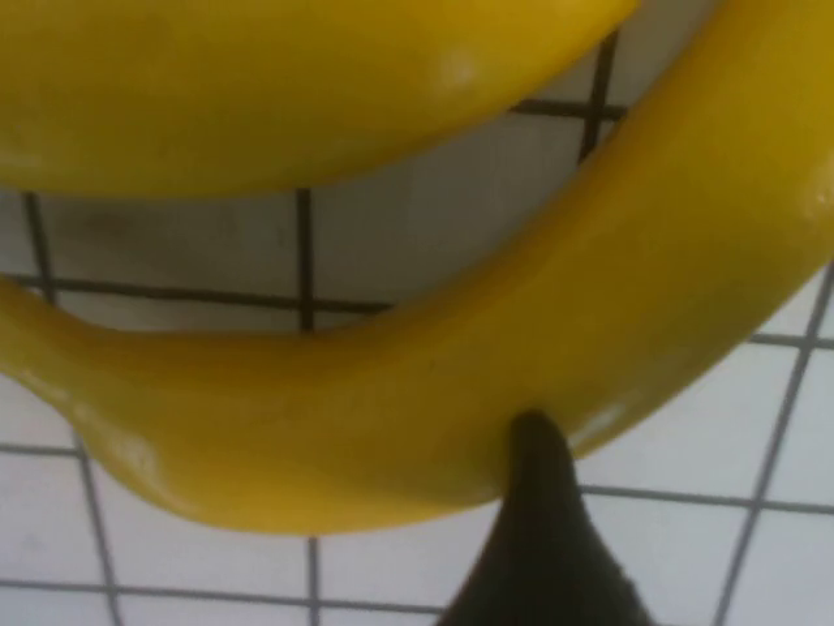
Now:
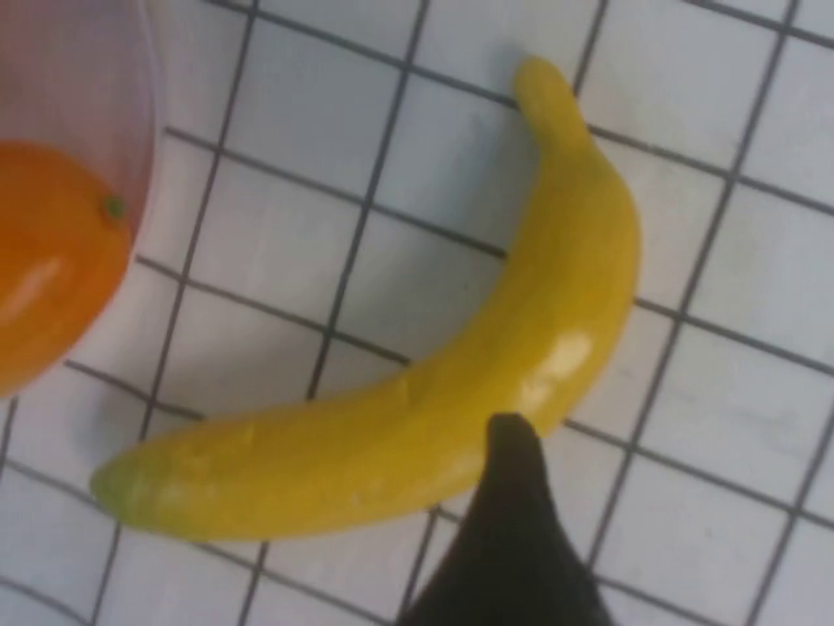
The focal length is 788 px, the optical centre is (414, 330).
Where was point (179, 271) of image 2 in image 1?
out of view
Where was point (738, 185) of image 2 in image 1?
out of view
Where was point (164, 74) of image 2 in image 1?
out of view
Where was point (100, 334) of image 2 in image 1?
out of view
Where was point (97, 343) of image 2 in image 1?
out of view
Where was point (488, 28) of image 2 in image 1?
out of view
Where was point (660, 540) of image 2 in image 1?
on the gripper
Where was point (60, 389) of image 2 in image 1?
out of view
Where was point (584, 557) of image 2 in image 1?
on the gripper
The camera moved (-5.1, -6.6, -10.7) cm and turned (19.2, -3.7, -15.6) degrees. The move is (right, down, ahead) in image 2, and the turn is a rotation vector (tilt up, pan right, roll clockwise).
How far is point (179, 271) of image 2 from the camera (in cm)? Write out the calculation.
Match in image 1: out of view, so can't triangulate
Depth ≈ 27.2 cm
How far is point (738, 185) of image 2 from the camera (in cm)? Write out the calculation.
Match in image 1: out of view, so can't triangulate
Depth ≈ 23.6 cm
